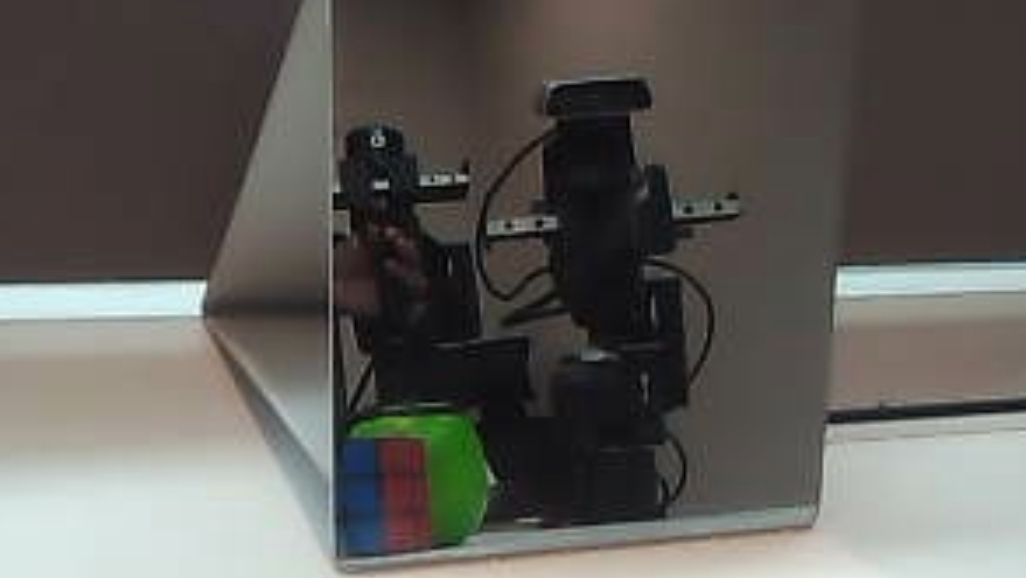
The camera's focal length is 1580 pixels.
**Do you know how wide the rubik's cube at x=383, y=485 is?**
Approximately 3.2 cm

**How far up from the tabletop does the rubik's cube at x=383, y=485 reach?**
Approximately 4.0 cm

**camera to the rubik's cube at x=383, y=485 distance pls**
Approximately 54.3 cm

